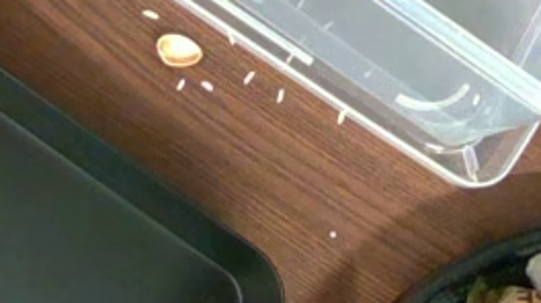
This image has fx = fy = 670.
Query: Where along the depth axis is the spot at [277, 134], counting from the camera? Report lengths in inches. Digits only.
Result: 12.2
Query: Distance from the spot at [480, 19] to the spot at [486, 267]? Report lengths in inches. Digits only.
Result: 5.1
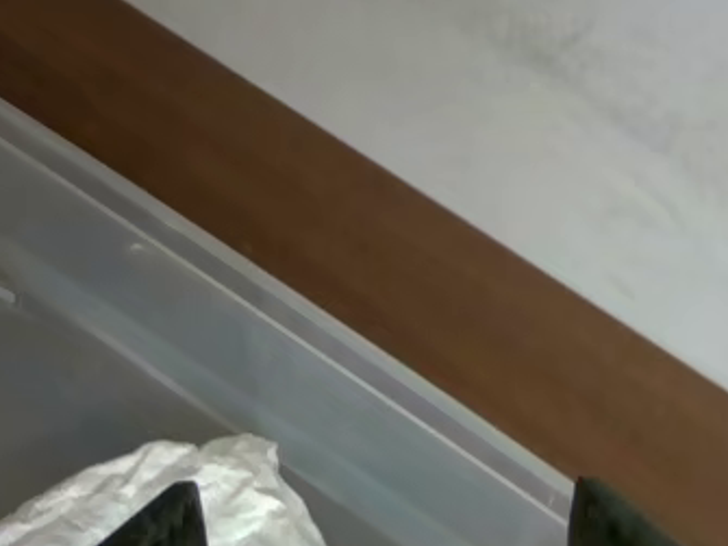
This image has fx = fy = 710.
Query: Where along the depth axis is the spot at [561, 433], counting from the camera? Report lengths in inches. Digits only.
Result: 15.0
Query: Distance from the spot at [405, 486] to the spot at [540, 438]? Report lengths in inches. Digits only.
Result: 4.1
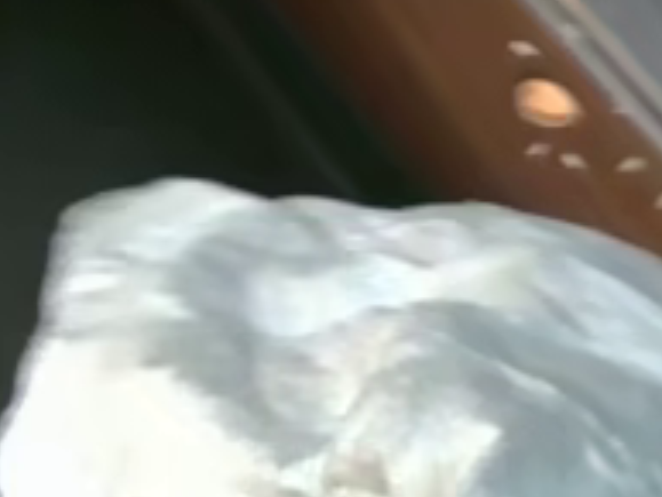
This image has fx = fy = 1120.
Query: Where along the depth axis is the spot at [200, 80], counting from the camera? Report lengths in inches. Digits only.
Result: 14.8
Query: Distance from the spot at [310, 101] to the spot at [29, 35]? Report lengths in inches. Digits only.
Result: 3.8
